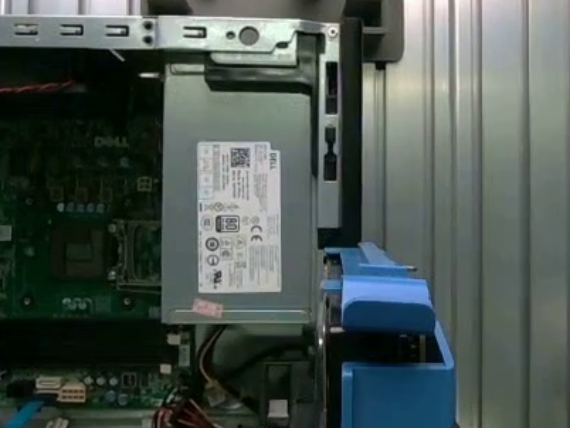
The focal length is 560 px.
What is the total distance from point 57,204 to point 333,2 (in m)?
0.27

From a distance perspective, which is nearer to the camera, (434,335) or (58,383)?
(434,335)

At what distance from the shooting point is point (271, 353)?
0.45 metres

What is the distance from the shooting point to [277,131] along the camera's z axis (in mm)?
292

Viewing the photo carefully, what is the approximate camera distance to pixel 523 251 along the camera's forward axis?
1.480 feet

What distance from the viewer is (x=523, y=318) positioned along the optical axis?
0.45m

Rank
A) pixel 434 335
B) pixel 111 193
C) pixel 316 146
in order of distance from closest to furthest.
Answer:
pixel 434 335 → pixel 316 146 → pixel 111 193

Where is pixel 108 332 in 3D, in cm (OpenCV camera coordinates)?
(-13.3, 8.9, 43.6)

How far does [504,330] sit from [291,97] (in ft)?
0.94

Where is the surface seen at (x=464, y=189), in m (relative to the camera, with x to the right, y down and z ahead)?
(0.147, -0.020, 0.451)

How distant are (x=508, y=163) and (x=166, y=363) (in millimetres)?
314

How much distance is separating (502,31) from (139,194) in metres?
0.32

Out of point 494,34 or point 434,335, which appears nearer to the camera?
point 434,335

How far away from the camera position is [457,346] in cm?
45.3

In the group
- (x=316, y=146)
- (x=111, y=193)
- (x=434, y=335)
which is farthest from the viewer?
(x=111, y=193)

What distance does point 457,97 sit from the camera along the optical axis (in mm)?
450

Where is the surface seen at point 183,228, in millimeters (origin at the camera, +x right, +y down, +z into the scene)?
(-52, 7, 294)

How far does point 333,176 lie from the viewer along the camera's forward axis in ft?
0.93

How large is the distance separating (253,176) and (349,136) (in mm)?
54

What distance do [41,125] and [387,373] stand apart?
40.2 cm

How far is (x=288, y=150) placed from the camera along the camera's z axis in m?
0.29

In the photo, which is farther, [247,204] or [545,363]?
[545,363]

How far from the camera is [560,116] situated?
1.472 feet
